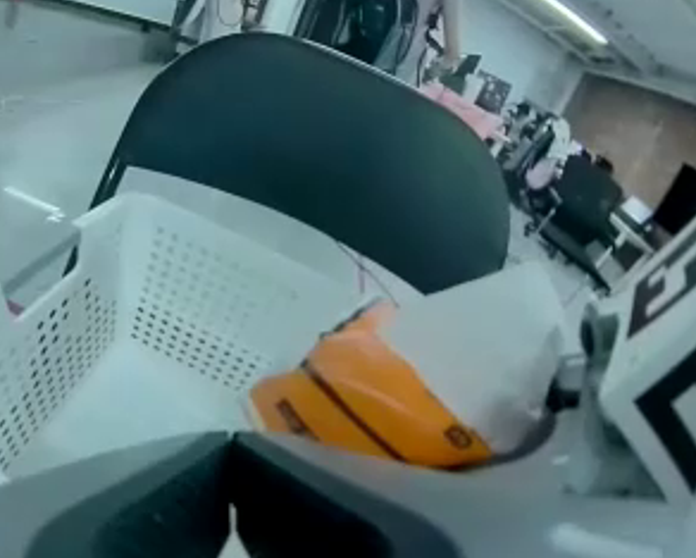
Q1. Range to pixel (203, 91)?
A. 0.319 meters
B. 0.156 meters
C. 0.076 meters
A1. A

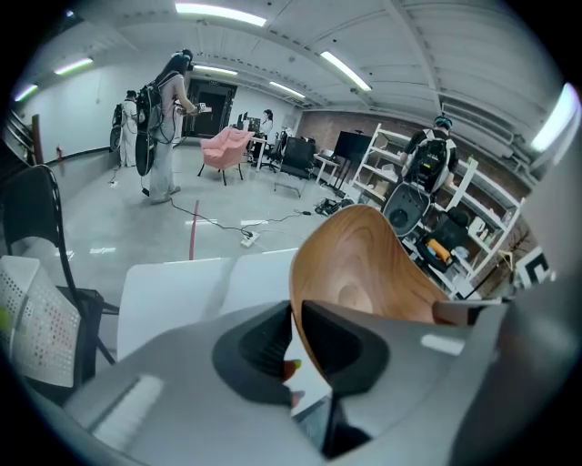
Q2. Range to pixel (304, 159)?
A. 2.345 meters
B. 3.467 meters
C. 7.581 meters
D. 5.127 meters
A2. A

